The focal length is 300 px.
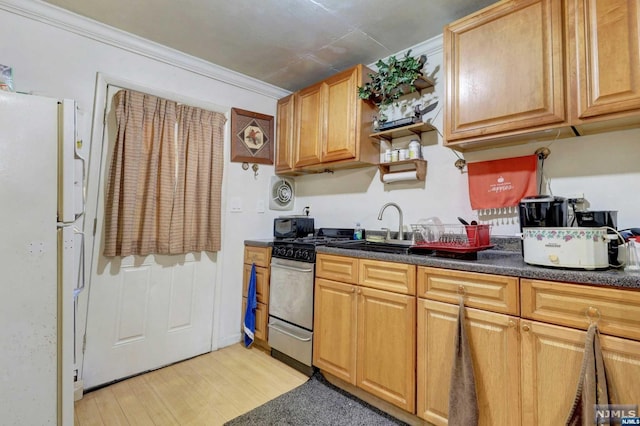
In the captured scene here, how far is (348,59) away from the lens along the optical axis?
253 centimetres

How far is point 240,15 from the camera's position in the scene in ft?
6.50

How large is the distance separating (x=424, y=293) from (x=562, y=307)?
58 cm

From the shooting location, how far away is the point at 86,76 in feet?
6.82

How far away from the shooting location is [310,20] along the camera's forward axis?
2.02m

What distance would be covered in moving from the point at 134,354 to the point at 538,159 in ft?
10.2

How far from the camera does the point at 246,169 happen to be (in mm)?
2926

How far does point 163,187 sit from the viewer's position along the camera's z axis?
91.7 inches

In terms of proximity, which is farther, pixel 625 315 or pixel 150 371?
pixel 150 371

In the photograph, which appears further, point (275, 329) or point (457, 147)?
point (275, 329)

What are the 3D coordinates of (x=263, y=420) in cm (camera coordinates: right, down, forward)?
(-33, 121, 171)

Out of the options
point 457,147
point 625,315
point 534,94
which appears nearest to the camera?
point 625,315

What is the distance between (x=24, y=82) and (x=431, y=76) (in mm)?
2761

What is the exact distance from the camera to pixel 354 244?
2.29m

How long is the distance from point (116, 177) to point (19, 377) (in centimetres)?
132

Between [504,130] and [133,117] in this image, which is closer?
[504,130]

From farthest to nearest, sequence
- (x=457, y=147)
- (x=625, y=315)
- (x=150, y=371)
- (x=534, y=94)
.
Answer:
(x=150, y=371) → (x=457, y=147) → (x=534, y=94) → (x=625, y=315)

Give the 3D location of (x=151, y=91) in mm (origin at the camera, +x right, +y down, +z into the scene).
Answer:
(-1334, -962, 2338)

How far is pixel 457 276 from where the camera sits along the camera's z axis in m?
1.47

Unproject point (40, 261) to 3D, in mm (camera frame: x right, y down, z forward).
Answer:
(-1191, 207, 1258)

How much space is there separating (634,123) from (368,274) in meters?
1.56

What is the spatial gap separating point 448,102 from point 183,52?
84.5 inches

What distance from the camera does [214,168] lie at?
2617 mm
